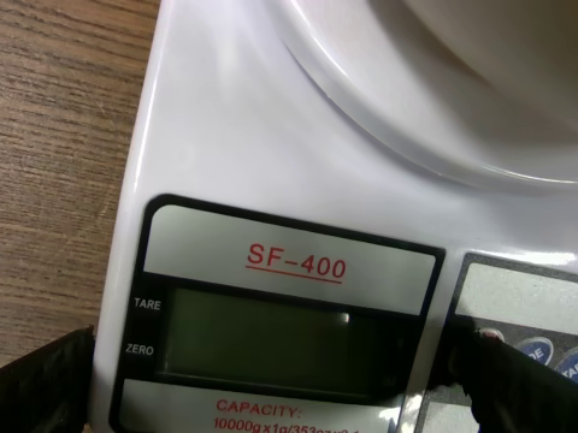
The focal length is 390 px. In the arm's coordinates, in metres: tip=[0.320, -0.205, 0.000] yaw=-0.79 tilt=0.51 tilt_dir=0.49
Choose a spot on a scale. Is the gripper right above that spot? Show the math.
Scale: at (311, 241)
Spot straight below the gripper: (285, 355)
Gap right in the picture ≈ 0.003 m
Gap up in the picture ≈ 0.029 m
Picture right, in the arm's axes = (cos(yaw), sin(yaw)) = (cos(-0.79), sin(-0.79)) = (0.704, -0.710)
Picture up, in the arm's axes = (-sin(yaw), cos(yaw)) = (0.710, 0.704)
Move = gap right × picture right + gap up × picture up = 0.003 × (0.704, -0.710) + 0.029 × (0.710, 0.704) = (0.023, 0.018) m
New position = tip + move = (0.320, -0.205) + (0.023, 0.018) = (0.343, -0.187) m
Length of the move = √(0.023² + 0.018²) = 0.029 m
Lined up (within 0.02 m)? 0.029 ≥ 0.02, so no
